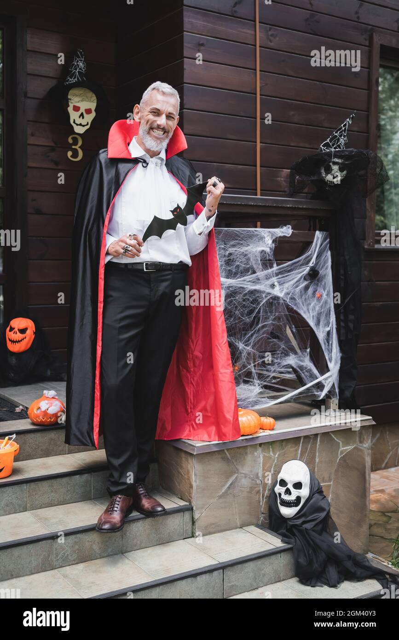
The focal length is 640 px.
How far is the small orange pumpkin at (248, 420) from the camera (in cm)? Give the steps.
Edge pixels: (249, 409), (249, 435)
Actual size: about 14.2 cm
Size in pixels = 435 - 409 = 26 px
Depth = focal length * actual size / size in pixels = 640 * 14.2 / 26 = 349.5 cm
